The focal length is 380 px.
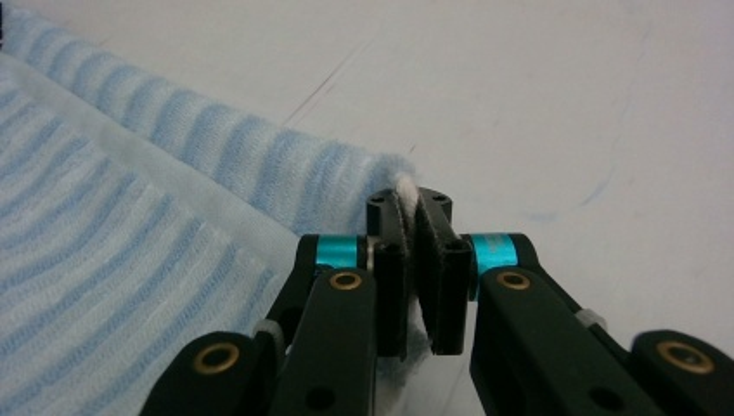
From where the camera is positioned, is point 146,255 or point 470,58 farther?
point 470,58

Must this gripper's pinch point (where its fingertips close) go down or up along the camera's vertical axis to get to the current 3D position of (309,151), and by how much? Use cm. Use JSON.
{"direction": "up", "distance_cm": 2.8}

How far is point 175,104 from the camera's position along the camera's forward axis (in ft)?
0.59

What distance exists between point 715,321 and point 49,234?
0.24 meters

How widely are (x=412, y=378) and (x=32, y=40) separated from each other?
0.883 feet

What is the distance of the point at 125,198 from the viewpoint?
0.520 feet

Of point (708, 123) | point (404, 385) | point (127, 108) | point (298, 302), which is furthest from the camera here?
point (127, 108)

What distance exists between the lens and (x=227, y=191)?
15.1 centimetres

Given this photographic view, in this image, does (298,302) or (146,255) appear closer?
(298,302)

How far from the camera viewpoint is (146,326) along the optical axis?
110mm

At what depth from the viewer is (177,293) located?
0.390ft

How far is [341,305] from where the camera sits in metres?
0.06

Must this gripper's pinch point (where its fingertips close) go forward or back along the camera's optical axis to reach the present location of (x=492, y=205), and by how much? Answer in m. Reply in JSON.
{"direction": "forward", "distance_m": 0.032}

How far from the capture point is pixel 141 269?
129 millimetres

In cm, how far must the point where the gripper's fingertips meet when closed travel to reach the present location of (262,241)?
4.8

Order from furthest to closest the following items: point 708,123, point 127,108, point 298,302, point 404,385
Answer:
point 127,108 > point 708,123 > point 404,385 > point 298,302

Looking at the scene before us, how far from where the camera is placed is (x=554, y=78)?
0.18 m

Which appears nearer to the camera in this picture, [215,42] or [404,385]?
[404,385]

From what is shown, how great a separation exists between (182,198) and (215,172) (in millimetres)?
17

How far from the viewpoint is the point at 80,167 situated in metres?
0.17

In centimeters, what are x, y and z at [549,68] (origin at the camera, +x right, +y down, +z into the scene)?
(9.1, -6.9, 18.6)

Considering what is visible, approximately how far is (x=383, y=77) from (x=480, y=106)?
0.05 m

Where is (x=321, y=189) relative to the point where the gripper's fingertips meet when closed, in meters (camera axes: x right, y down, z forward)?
(-0.025, -0.013, 0.024)

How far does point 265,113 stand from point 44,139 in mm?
109

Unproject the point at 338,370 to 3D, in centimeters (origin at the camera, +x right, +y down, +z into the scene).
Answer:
(-0.4, 2.2, 5.0)

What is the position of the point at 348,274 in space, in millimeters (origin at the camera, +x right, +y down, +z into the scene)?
(-3, 13, 71)

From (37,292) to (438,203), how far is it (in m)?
0.14
